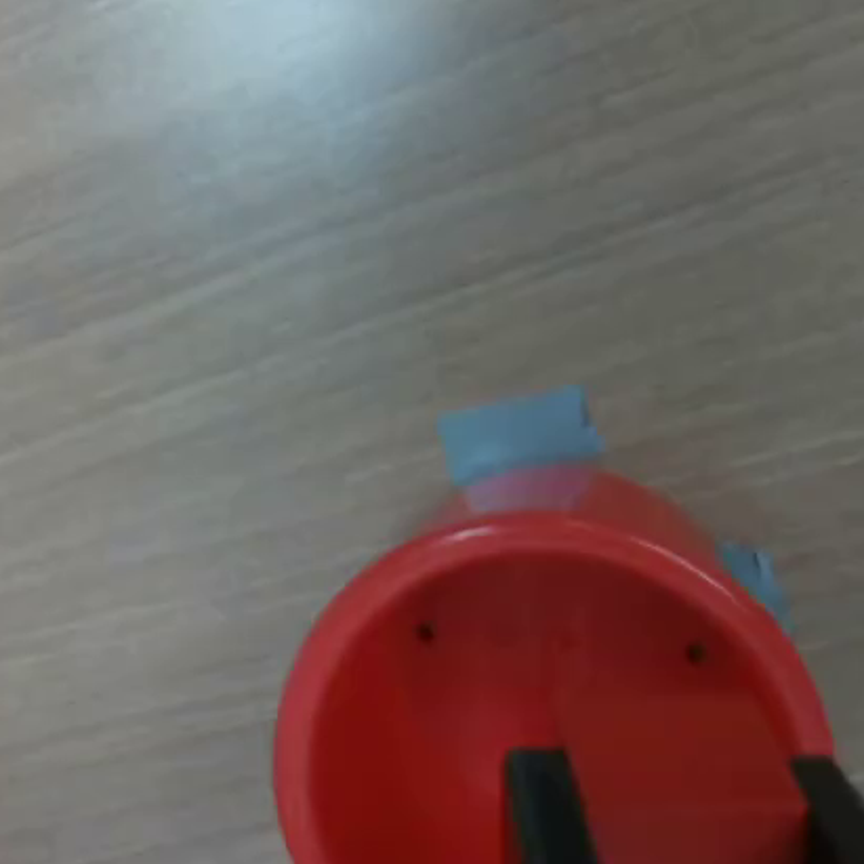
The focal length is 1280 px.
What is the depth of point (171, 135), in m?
0.28
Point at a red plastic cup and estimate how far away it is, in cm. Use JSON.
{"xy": [564, 614], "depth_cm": 28.5}
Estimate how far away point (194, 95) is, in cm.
28.2
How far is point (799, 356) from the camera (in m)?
0.27
